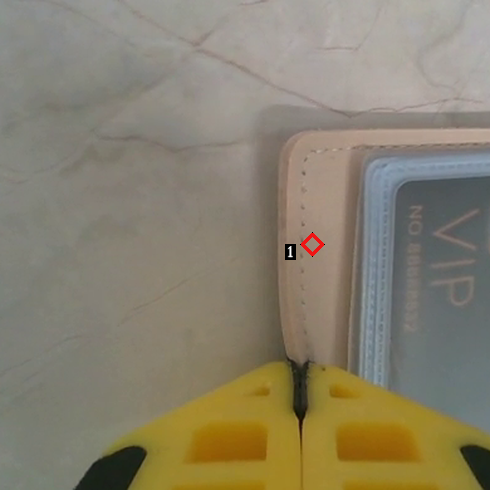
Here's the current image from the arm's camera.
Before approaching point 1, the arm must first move 0.002 m to the right and 0.026 m up.
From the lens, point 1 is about 0.091 m away.
